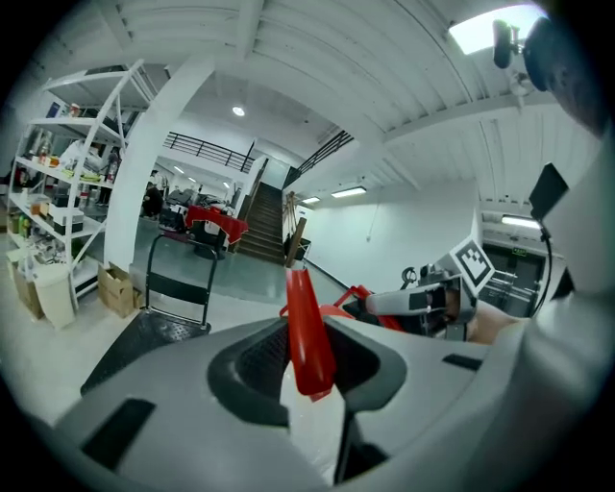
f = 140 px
more distant: point x=313, y=223 or point x=175, y=233: Point x=313, y=223.
line length point x=320, y=189 to point x=316, y=129: 3.30 metres.
dist point x=325, y=232 to point x=292, y=249: 1.72 metres.
Distance (point x=175, y=233, point x=313, y=223): 4.49 metres.
point x=325, y=232 range from camera: 4.77 metres.
point x=320, y=189 range from camera: 4.63 metres.
